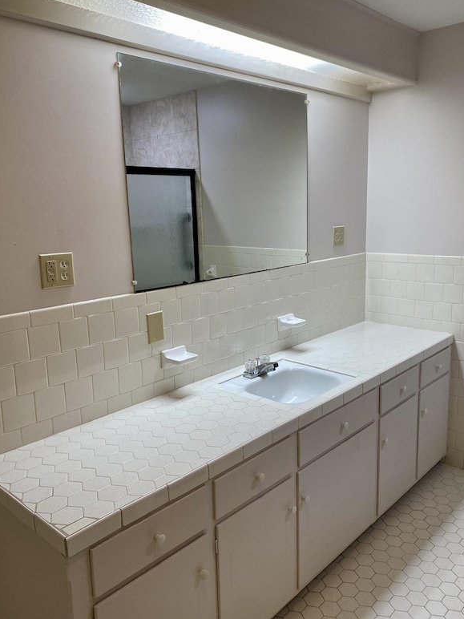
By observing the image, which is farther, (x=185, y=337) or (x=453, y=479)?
(x=453, y=479)

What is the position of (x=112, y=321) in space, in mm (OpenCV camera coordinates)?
(-442, 46, 1927)

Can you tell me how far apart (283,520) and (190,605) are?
467 millimetres

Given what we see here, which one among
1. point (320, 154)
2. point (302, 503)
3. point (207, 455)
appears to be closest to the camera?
point (207, 455)

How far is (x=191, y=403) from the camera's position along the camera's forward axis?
2.05 m

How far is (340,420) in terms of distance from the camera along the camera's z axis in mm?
2151

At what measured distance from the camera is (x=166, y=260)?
6.95ft

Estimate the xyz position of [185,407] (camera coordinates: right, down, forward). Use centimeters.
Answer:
(-18, 38, 201)

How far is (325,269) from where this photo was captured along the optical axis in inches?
116

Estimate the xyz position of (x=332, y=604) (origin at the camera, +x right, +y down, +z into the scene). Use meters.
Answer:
(0.41, 1.21, 2.14)

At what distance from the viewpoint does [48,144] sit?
67.1 inches

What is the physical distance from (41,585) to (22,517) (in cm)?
23

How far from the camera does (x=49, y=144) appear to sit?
171 centimetres

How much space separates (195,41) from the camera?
2065mm

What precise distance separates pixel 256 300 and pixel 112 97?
3.69 ft

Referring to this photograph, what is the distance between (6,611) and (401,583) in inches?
61.9

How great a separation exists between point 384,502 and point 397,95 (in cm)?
225

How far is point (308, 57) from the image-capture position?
2361mm

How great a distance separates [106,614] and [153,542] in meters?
0.21

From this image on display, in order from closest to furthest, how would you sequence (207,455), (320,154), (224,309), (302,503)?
(207,455) < (302,503) < (224,309) < (320,154)

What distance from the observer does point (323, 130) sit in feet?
9.21

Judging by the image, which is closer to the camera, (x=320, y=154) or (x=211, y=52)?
(x=211, y=52)
